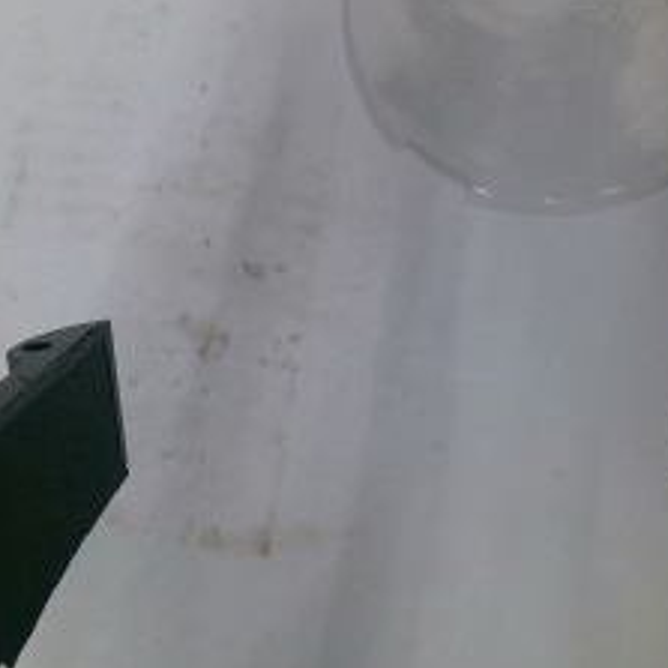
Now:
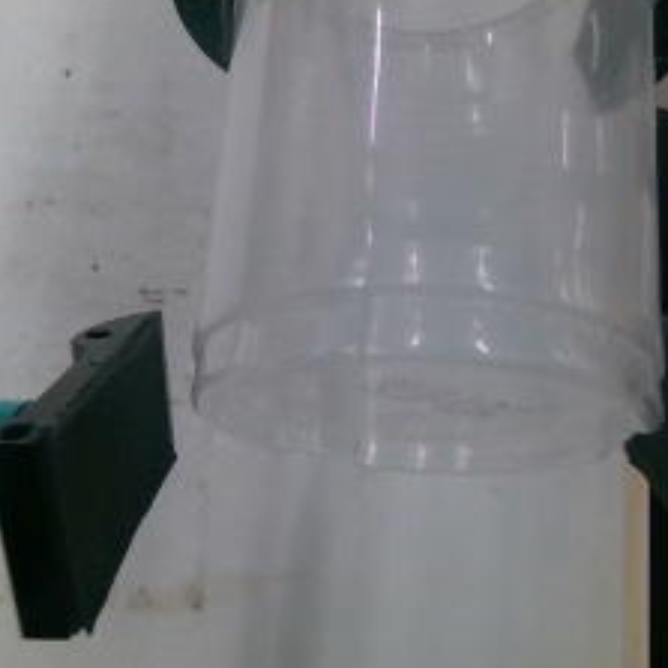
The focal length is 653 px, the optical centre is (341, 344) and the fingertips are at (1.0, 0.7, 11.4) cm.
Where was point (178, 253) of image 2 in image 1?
[280, 236]
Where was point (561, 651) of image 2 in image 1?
[624, 646]
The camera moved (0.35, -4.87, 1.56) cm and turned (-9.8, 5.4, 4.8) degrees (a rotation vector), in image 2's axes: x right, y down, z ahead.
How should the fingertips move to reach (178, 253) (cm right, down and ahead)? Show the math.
In image 1: (280, 236)
Lens distortion: small
Corrected for the turn = (280, 236) rotated by (9.8, -5.4, -4.8) degrees = (199, 123)
Shift in y = 123 - 253 = -130 px
Pixels from centre = 123 - 344 = -221 px
Depth = (focal length * move down - pixels from centre * move ahead) / shift = (653 * (-4.87) - (-221) * 1.56) / (-130) = (-3180.11 - (-344.76)) / (-130) = -2835.35 / (-130) = 21.8 cm
Right of the camera = (x - centre x) * depth / focal length = (178 - 341) * 21.8 / 653 = -5.4 cm
Down from the camera = (y - centre y) * depth / focal length = (253 - 344) * 21.8 / 653 = -3.0 cm
From the fingertips = (right, down, depth) - fingertips = (-5.4, -3.0, 21.8) - (1.0, 0.7, 11.4) = (-6.4, -3.7, 10.4) cm
If I closed now, would that point be between the fingertips? no
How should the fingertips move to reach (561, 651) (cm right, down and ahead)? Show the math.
In image 1: (624, 646)
Lens distortion: small
Corrected for the turn = (624, 646) rotated by (9.8, -5.4, -4.8) degrees = (557, 492)
Shift in y = 492 - 651 = -159 px
Pixels from centre = 492 - 344 = 148 px
Depth = (focal length * move down - pixels from centre * move ahead) / shift = (653 * (-4.87) - 148 * 1.56) / (-159) = (-3180.11 - 230.88) / (-159) = -3410.99 / (-159) = 21.5 cm
Right of the camera ≈ 7.3 cm
Down from the camera ≈ 10.2 cm
From the fingertips = (right, down, depth) - fingertips = (7.3, 10.2, 21.5) - (1.0, 0.7, 11.4) = (6.3, 9.5, 10.1) cm
If I closed now, would that point be between the fingertips? no
